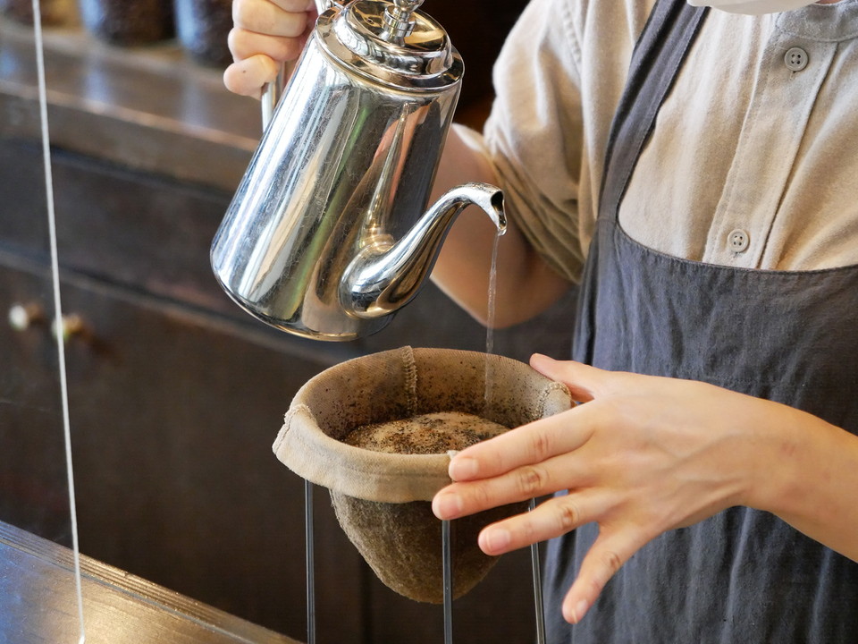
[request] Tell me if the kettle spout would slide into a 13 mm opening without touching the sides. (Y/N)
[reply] N.
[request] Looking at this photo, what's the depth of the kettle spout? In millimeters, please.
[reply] 700 mm.
